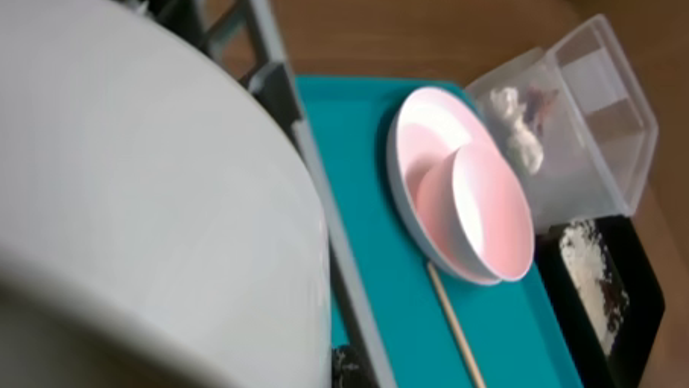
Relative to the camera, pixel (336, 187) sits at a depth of three hundred sixty-five millimetres.
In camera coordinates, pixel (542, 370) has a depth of four hundred eighty-nine millimetres.
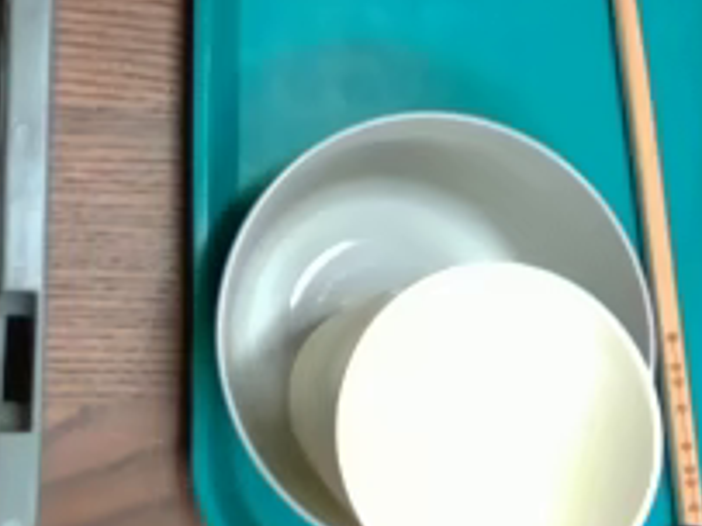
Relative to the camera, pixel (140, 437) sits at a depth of three hundred thirty-two millimetres.
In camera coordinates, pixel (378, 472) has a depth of two hundred sixty millimetres.
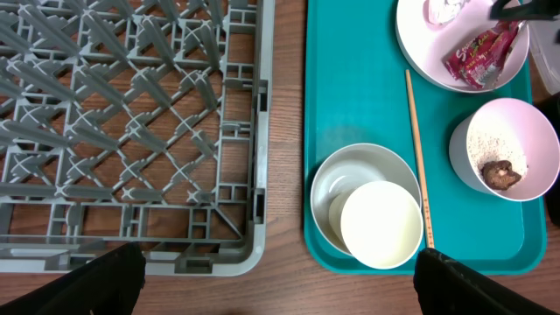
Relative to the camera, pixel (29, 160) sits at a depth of two hundred eighty-eight millimetres.
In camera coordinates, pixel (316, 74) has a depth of three hundred sixty-one millimetres.
